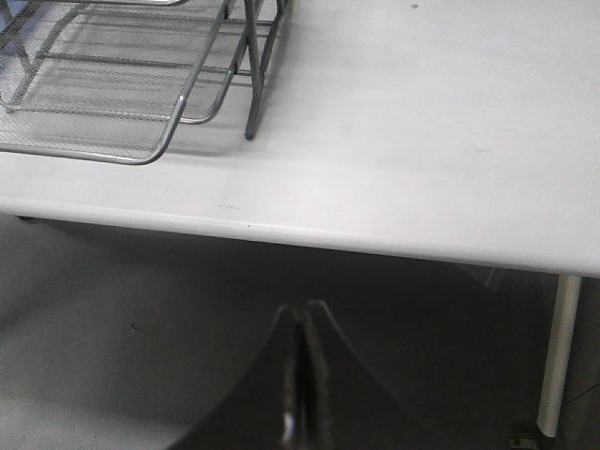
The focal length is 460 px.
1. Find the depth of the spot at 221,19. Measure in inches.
16.0 in.
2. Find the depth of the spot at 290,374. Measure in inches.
3.2 in.
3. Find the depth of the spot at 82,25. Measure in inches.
24.5 in.
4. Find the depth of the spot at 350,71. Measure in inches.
22.1 in.
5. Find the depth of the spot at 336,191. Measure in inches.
18.0 in.
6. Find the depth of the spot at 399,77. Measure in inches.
21.7 in.
